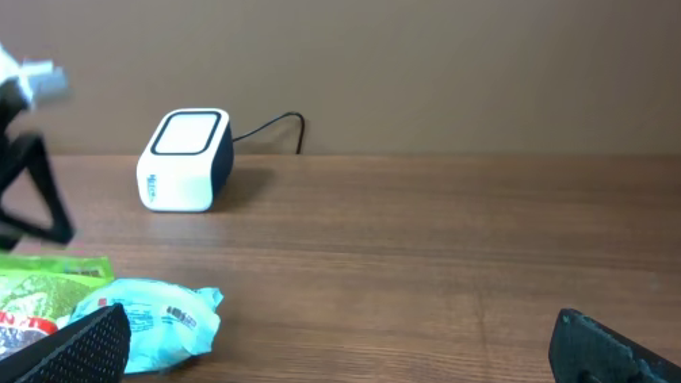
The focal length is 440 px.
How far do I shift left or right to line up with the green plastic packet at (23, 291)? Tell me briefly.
Looks like 247 mm to the left.
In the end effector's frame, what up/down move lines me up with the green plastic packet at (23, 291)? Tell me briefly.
It's 157 mm down.
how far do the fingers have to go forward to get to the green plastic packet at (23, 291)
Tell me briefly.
194 mm more.
